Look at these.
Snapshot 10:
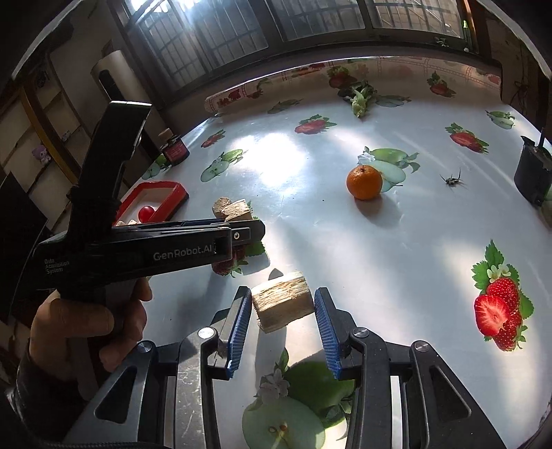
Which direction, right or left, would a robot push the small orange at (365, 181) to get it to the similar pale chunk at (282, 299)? left
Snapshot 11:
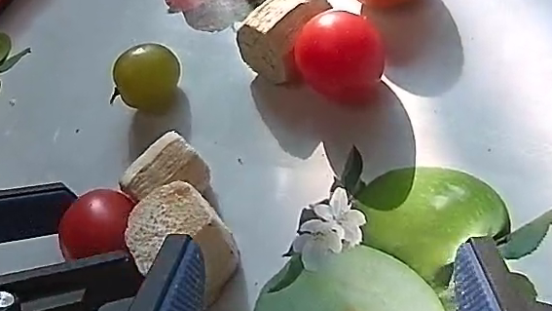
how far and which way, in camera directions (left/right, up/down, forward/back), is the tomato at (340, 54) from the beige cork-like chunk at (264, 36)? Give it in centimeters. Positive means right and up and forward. (2.8, -0.8, -1.6)
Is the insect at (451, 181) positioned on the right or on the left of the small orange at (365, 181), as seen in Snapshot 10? right
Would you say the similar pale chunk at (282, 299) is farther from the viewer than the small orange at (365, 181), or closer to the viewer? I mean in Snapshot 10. closer
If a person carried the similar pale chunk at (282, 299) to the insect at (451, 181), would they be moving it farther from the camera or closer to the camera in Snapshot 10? farther
